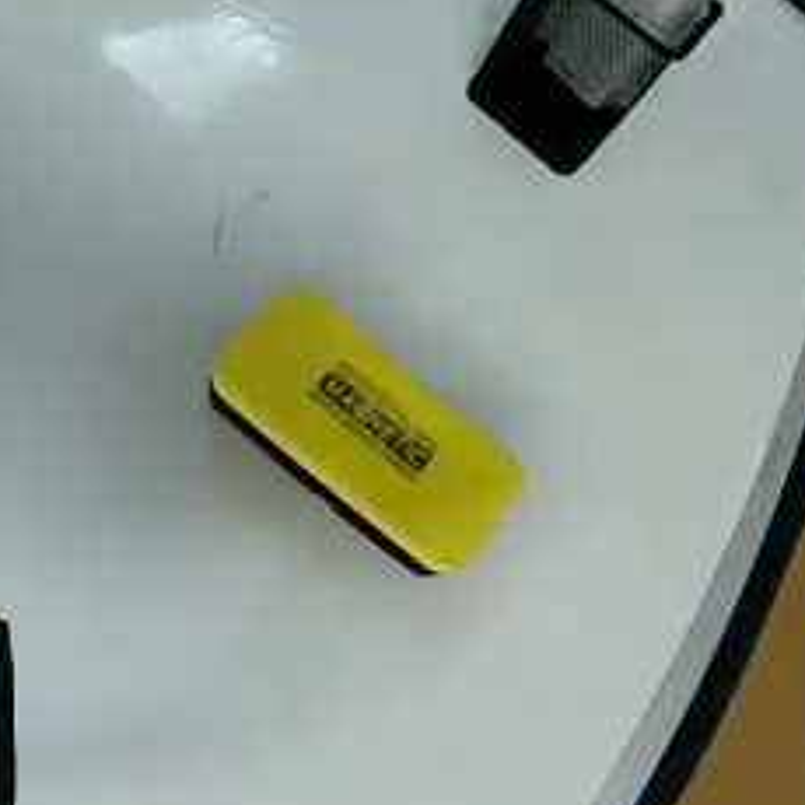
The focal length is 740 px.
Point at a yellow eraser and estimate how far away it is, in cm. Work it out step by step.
Position in the image: (313, 386)
Edge pixels: (245, 330), (487, 537)
Span in the image = √((487 - 245)² + (537 - 330)²) = 318 px
Physical span ≈ 10.8 cm
Distance from the camera = focal length · physical span / span in the image = 740 · 10.8 / 318 = 25.1 cm
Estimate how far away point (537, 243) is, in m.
0.34
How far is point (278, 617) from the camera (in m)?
0.23
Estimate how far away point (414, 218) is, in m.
0.32
